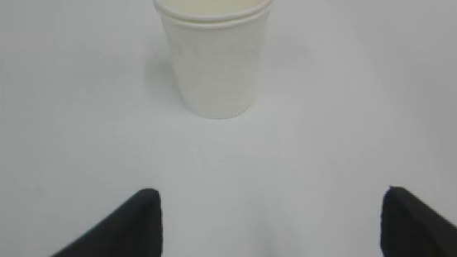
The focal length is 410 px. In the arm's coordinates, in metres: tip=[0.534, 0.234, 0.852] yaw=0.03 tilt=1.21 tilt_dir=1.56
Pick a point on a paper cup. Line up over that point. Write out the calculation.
Paper cup: pixel (215, 38)
Spot straight below the gripper: below the image
Offset right in the image ≈ -0.029 m
Offset up in the image ≈ 0.126 m
Image right, in the arm's axes = (cos(yaw), sin(yaw)) = (cos(0.03), sin(0.03)) = (1.000, 0.030)
Image up, in the arm's axes = (-sin(yaw), cos(yaw)) = (-0.030, 1.000)
Move = offset right * image right + offset up * image up = -0.029 * (1.000, 0.030) + 0.126 * (-0.030, 1.000) = (-0.033, 0.125) m
Target = tip + move = (0.534, 0.234) + (-0.033, 0.125) = (0.501, 0.359) m
Length of the move = sqrt((-0.033)^2 + 0.125^2) = 0.129 m
Lined up before moving (within 0.02 m)? 0.129 >= 0.02, so no
